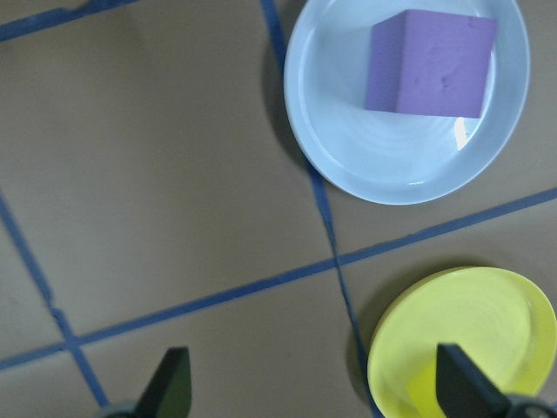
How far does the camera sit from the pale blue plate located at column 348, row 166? 331 mm
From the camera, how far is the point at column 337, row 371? 397 mm
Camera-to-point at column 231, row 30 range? 308 mm
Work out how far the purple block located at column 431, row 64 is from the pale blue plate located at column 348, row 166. 105 mm
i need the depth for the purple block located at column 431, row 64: 252 mm
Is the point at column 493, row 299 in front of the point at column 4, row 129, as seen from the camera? no
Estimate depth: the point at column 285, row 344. 382 mm
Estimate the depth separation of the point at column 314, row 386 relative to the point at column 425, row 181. 55 mm
